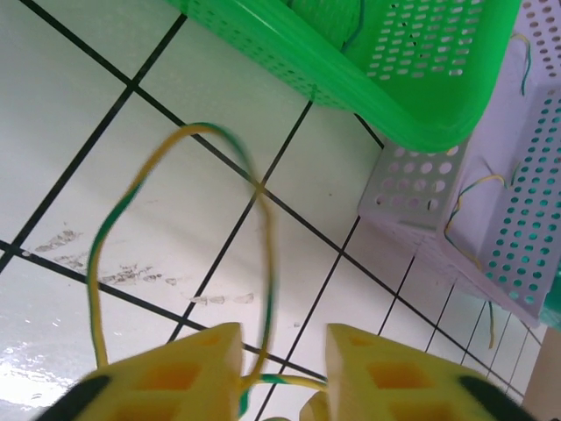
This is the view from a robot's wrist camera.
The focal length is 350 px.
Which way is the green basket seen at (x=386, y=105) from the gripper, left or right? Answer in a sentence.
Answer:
Horizontally, the green basket seen at (x=386, y=105) is offset from the gripper to the right.
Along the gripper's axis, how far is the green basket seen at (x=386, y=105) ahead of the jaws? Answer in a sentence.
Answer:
Along where the gripper points, the separation between its tips and the green basket seen at (x=386, y=105) is 9.4 cm.
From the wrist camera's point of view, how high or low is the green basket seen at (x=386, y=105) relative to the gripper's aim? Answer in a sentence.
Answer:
According to the wrist camera, the green basket seen at (x=386, y=105) sits relative to the claw's center line at 4.6 cm up.
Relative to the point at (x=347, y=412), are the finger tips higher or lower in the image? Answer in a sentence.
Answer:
The finger tips are higher in the image.
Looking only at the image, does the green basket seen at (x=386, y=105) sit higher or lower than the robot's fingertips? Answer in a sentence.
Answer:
In the image, the green basket seen at (x=386, y=105) appears higher than the robot's fingertips.
